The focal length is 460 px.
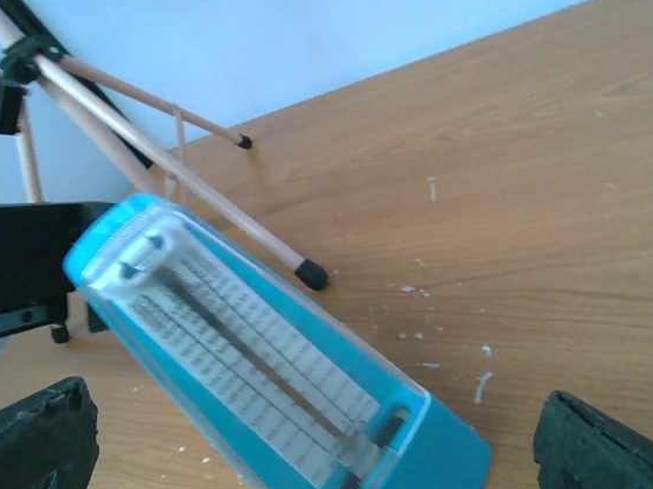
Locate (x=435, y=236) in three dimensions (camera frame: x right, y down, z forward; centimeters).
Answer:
(8.5, -0.6, 36.2)

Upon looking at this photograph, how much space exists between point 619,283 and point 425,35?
0.43 metres

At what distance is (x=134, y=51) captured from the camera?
2.490 feet

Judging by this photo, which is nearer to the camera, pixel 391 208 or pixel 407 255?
pixel 407 255

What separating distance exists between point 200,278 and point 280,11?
0.58 m

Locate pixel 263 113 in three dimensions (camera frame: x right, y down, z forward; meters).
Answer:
(-0.106, -0.220, 0.767)

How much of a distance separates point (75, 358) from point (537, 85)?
56.5 centimetres

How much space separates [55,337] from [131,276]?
0.50 meters

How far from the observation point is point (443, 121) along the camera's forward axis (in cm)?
47.1

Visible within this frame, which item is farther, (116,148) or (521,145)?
(116,148)

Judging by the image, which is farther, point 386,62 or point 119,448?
point 386,62

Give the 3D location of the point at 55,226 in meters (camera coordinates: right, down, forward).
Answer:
(-0.131, -0.008, 0.215)

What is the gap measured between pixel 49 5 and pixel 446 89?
683 mm

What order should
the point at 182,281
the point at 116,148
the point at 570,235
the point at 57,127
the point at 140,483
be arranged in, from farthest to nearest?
1. the point at 57,127
2. the point at 116,148
3. the point at 140,483
4. the point at 570,235
5. the point at 182,281

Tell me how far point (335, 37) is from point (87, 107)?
0.37 metres

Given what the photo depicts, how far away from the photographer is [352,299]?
35.8 cm

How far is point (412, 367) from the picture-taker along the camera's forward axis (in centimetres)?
29.0

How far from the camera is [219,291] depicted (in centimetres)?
15.2

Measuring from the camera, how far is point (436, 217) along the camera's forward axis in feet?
1.24

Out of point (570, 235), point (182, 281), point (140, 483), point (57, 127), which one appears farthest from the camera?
point (57, 127)

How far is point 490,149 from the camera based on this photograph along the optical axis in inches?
15.83

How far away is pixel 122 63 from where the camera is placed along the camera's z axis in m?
0.79

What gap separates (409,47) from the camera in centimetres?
60.4
